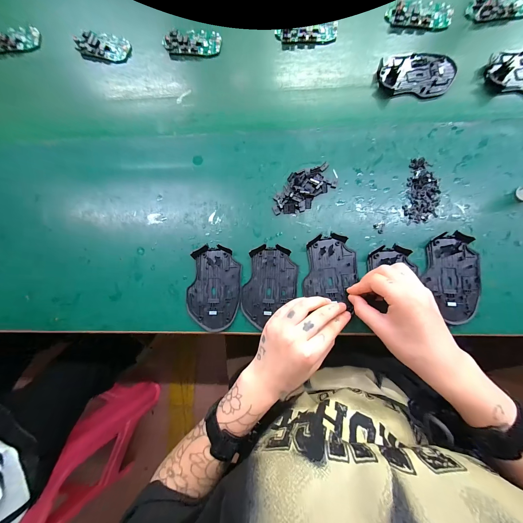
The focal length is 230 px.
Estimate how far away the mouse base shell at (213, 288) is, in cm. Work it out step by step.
Edge pixels: (218, 244), (212, 332)
True size ≈ 12.3 cm
Size in the image = sqrt((218 - 212)^2 + (332 - 244)^2) = 88 px
Depth = focal length * true size / size in the image = 230 * 12.3 / 88 = 32.1 cm
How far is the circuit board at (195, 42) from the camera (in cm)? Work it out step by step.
Edge pixels: (162, 43), (222, 43)
True size ≈ 9.9 cm
Size in the image = 222 - 162 = 60 px
Depth = focal length * true size / size in the image = 230 * 9.9 / 60 = 38.0 cm
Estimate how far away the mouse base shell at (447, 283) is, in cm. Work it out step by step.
Edge pixels: (446, 232), (451, 325)
True size ≈ 12.3 cm
Size in the image = sqrt((451 - 446)^2 + (325 - 232)^2) = 93 px
Depth = focal length * true size / size in the image = 230 * 12.3 / 93 = 30.4 cm
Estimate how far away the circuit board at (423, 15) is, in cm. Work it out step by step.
Edge pixels: (385, 12), (452, 18)
True size ≈ 10.7 cm
Size in the image = sqrt((452 - 385)^2 + (18 - 12)^2) = 67 px
Depth = focal length * true size / size in the image = 230 * 10.7 / 67 = 36.7 cm
